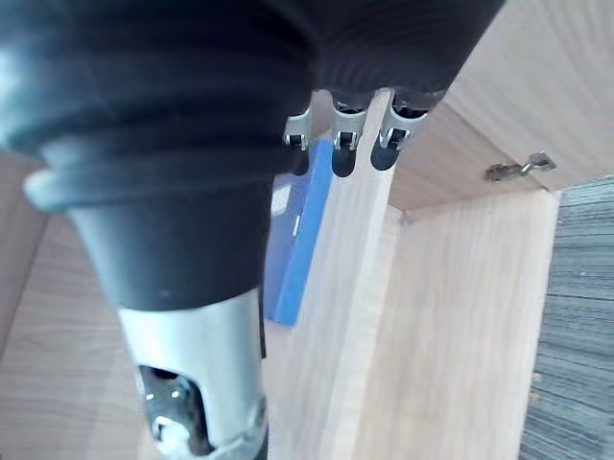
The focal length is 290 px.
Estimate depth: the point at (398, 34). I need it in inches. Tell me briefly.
The depth of the point at (398, 34) is 2.7in.
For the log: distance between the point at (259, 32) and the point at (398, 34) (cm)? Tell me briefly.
Between the point at (259, 32) and the point at (398, 34), the distance is 3.6cm.
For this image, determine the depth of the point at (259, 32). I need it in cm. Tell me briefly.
Measured from the camera, the point at (259, 32) is 5.4cm away.
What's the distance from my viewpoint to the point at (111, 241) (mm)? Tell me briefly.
The depth of the point at (111, 241) is 65mm.
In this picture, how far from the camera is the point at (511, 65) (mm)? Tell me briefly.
From the lens, the point at (511, 65) is about 361mm away.
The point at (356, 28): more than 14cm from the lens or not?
No.
